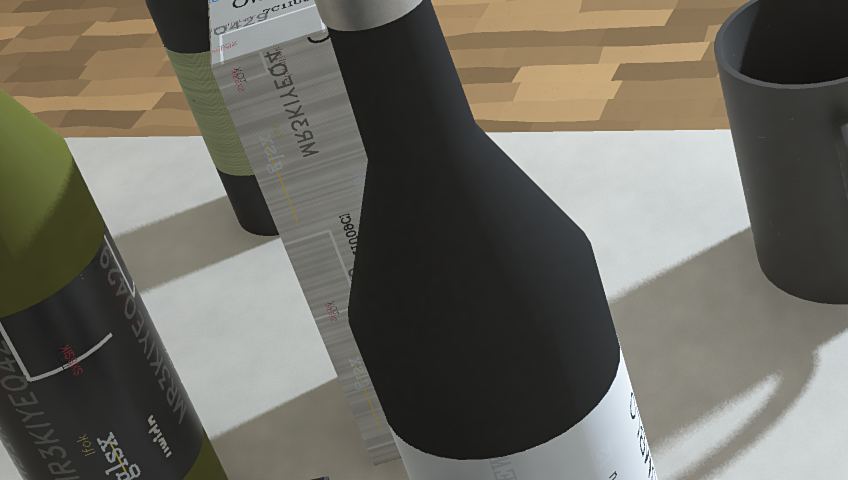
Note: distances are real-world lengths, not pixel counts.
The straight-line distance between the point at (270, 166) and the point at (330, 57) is five centimetres.
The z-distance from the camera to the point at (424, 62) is forty-five centimetres.
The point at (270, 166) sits sixty-five centimetres from the camera.
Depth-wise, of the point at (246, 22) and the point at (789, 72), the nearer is the point at (246, 22).
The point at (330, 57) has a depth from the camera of sixty-three centimetres.
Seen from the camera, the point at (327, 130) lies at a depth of sixty-four centimetres.
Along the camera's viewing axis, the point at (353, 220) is sixty-seven centimetres out.
